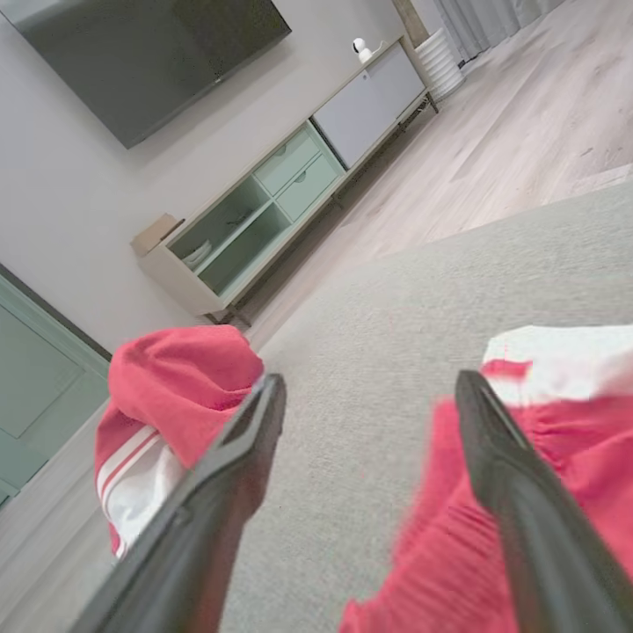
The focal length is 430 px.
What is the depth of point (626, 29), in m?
1.684
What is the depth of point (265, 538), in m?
0.247
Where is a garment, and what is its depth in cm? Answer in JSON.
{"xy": [185, 370], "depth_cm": 35.9}
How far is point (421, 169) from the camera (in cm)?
207.9
